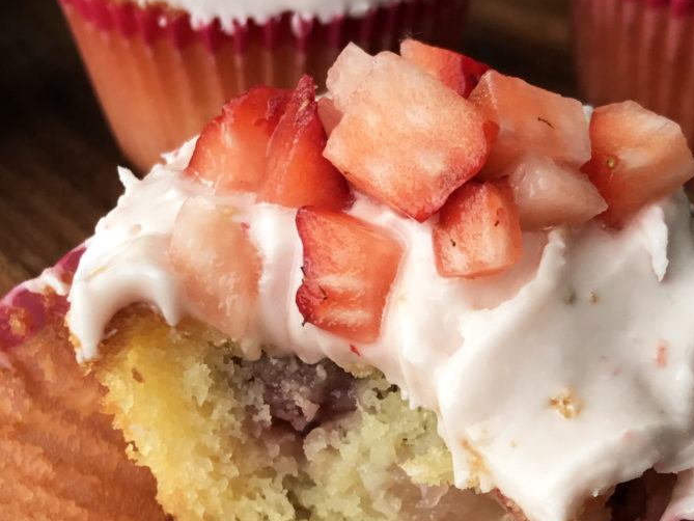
Of the white frosting located at (488, 339) and the cake interior located at (334, 484), which sits deeper in the scene? Answer in JSON. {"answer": "cake interior"}
Set the gripper width for the diced strawberry piece located at (407, 138): how wide is it in centimeters? Answer in JSON. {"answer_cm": 1.4}
Find the distance between the diced strawberry piece located at (407, 138) and the white frosting located at (488, 339). Measure in centimeters. Answer in JSON. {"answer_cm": 2.2}
Find the depth of the diced strawberry piece located at (407, 138). Measure in centimeters. Answer in JSON. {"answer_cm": 16.0}
How far does the strawberry topping located at (412, 176) lie from the point of view of this shot in centimeters? Answer in JSON. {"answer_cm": 15.9}
What distance is the pink cupcake liner located at (222, 61) from the camera at in centimeters? Answer in JSON. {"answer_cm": 23.4}
